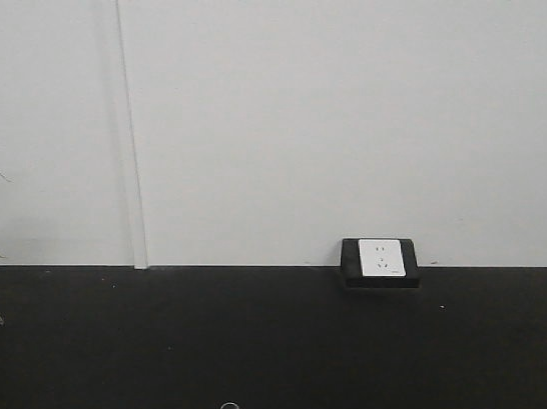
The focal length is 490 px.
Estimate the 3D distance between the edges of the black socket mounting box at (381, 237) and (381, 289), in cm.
11.2
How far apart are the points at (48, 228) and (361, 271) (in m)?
0.667
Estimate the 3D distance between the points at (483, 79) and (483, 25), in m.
0.094
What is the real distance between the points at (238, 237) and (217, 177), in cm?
14.0
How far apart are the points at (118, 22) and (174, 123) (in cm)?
19.8
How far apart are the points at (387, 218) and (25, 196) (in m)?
0.755
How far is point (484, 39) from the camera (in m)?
0.886
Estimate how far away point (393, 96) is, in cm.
92.7
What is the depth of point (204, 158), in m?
0.980
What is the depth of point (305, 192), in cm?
101.2
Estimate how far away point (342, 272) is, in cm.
103.1
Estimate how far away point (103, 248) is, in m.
1.071
